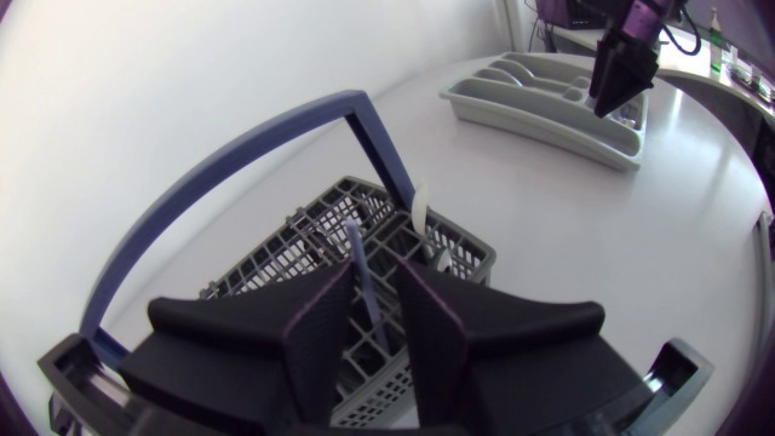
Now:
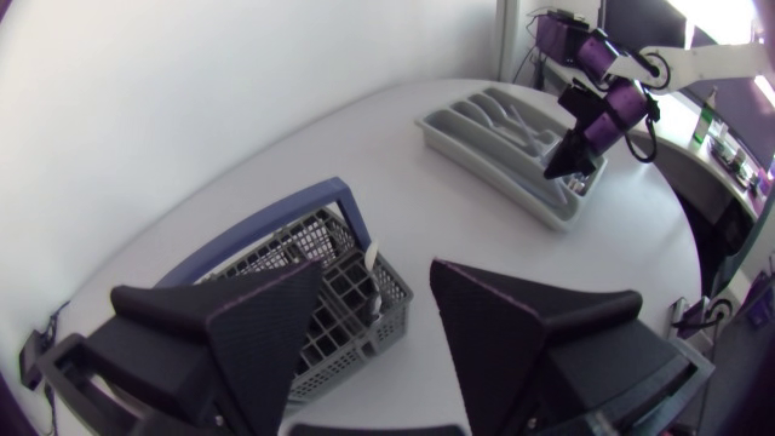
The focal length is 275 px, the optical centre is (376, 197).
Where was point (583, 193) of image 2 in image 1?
[637, 128]
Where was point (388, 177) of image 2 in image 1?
[423, 156]
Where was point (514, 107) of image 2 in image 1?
[537, 69]
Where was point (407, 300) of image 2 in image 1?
[487, 266]
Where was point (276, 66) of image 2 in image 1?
[281, 70]
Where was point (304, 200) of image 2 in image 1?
[299, 112]
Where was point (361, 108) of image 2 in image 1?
[380, 102]
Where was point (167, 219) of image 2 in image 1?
[187, 249]
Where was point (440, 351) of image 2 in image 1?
hidden
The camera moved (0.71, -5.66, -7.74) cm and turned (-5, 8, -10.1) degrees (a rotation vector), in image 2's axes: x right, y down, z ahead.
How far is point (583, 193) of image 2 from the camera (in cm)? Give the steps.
In image 1: (637, 128)
Lens distortion: too large to triangulate
Depth ≈ 40.3 cm
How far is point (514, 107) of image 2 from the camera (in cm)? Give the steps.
In image 1: (537, 69)
Lens distortion: too large to triangulate
Depth ≈ 59.5 cm
